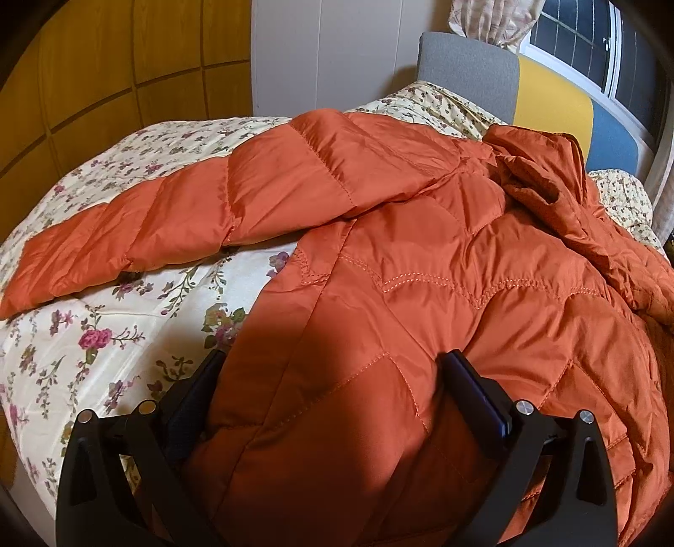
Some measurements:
Could you tell me how far apart the orange jacket at [421, 261] and the spot at [360, 67] really are? Tell me briefly.
approx 53.7 inches
Please report the distance between the lens and the spot at [443, 220]. Tell me briefly.
Roughly 5.7 inches.
I'd like the distance from the camera to the orange jacket at [421, 261]. Tell me briefly.
4.9 inches from the camera.
depth of the spot at [147, 273]
Tell me briefly.
About 5.7 inches.
What's the depth of the spot at [360, 67] in this frame? Answer in a sentence.
That's 38.2 inches.
